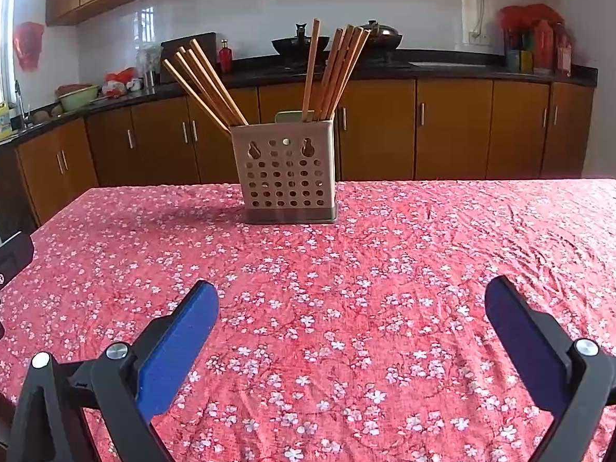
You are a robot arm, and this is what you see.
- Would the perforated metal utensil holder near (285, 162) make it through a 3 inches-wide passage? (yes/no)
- No
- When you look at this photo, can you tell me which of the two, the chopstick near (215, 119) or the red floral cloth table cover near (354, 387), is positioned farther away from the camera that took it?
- The chopstick
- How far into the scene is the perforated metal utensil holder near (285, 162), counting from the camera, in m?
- ~0.409 meters
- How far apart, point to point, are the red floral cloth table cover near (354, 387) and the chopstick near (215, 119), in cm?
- ~35.1 centimeters
